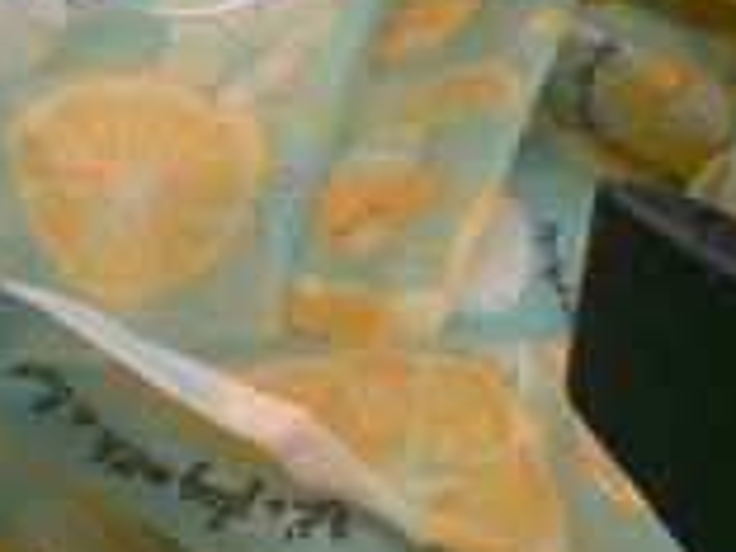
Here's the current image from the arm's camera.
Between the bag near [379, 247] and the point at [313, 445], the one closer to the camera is the point at [313, 445].
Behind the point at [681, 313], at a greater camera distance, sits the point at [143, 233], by 8 cm.
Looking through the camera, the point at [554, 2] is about 22 cm away.
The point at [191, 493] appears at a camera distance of 13 cm.
